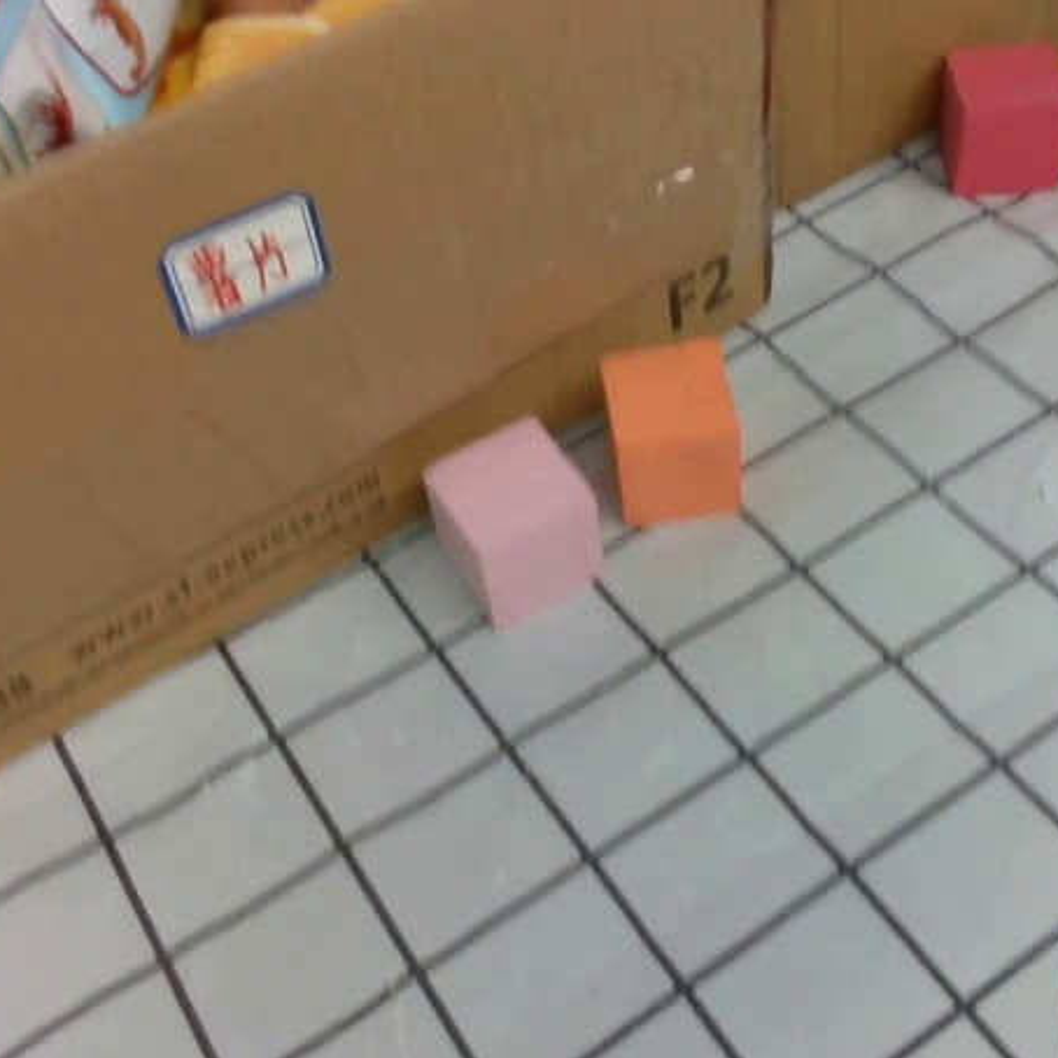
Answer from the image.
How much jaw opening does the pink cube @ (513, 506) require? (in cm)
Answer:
4 centimetres
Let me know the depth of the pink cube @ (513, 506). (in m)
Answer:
0.37 metres
